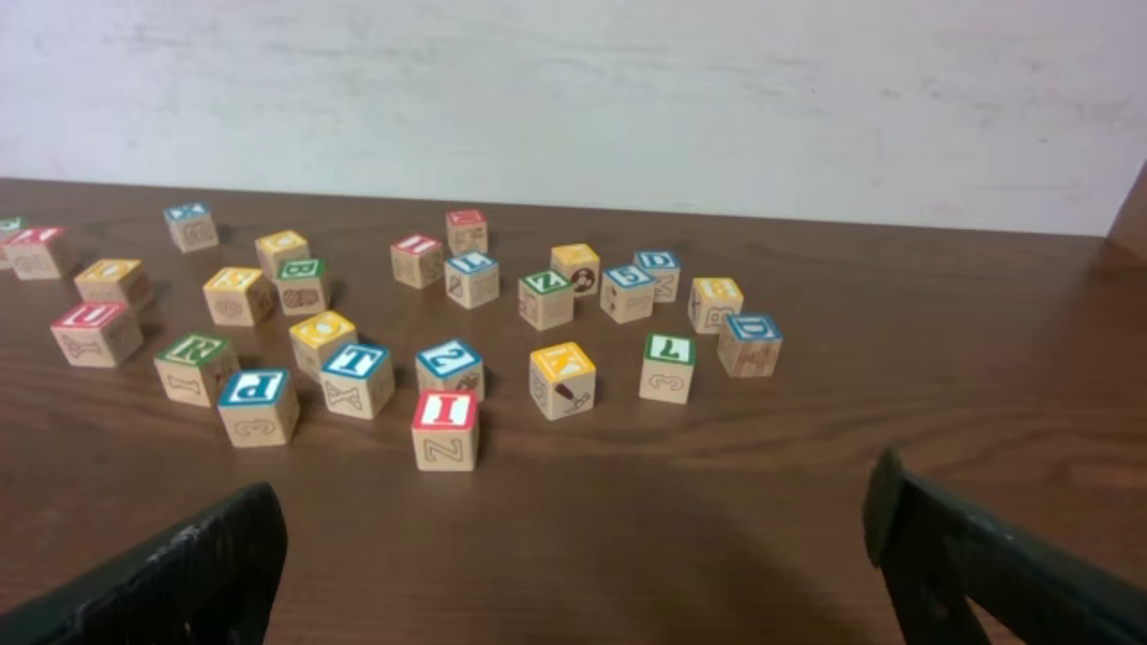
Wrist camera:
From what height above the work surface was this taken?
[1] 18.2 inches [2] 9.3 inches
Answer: 2
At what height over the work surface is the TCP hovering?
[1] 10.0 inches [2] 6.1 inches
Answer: 2
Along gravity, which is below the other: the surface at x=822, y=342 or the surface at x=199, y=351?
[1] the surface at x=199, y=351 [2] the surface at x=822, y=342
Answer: 2
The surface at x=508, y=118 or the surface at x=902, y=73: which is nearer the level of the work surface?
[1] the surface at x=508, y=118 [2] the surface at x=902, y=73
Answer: 1
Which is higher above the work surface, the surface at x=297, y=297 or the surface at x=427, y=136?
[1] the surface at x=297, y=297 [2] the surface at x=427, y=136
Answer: 2
